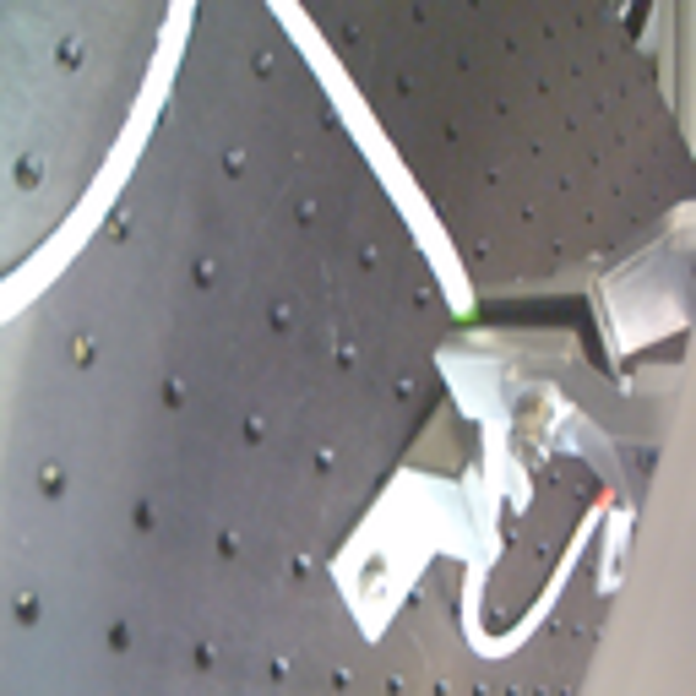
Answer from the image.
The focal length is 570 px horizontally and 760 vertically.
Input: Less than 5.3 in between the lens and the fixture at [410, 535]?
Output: No
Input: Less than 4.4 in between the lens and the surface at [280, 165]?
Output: No
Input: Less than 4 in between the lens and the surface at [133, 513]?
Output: No
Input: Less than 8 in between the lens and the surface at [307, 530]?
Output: Yes
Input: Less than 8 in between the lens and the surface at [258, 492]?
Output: Yes
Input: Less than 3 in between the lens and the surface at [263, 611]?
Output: No
